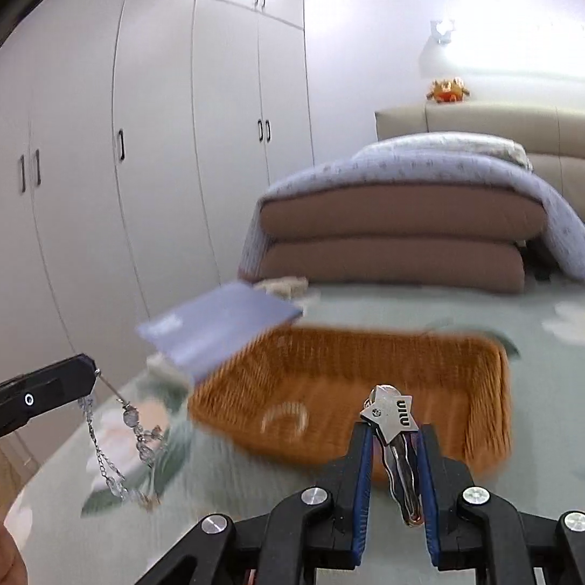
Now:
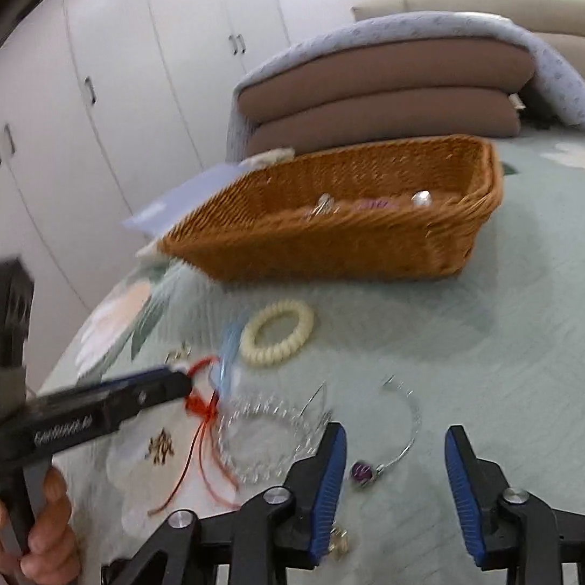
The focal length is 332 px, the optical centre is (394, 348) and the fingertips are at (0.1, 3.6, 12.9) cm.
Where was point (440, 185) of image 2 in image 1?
[451, 382]
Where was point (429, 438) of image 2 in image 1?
out of view
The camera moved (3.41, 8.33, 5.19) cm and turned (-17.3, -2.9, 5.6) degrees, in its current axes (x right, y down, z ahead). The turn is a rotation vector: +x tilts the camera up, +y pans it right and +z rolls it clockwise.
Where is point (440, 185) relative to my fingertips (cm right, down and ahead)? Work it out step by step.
In image 1: (451, 382)
Lens distortion: too large to triangulate
Depth by eye ≈ 30.0 cm
Right of the camera ≈ 4.5 cm
Down from the camera ≈ -16.3 cm
Offset = (right, down, depth) - fingertips = (4.5, -16.3, 30.0) - (0.1, 3.6, 12.9) = (4.4, -19.9, 17.1) cm
Would the fingertips close on that exact spot? no
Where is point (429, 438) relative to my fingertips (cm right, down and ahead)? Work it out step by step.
In image 1: out of view, so can't triangulate
Depth by eye ≈ 14.7 cm
Right of the camera = (x - centre x) * depth / focal length = (429 - 394) * 14.7 / 332 = 1.5 cm
Down from the camera = (y - centre y) * depth / focal length = (438 - 348) * 14.7 / 332 = 4.0 cm
Offset = (right, down, depth) - fingertips = (1.5, 4.0, 14.7) - (0.1, 3.6, 12.9) = (1.4, 0.4, 1.8) cm
Would the fingertips close on that exact spot? no
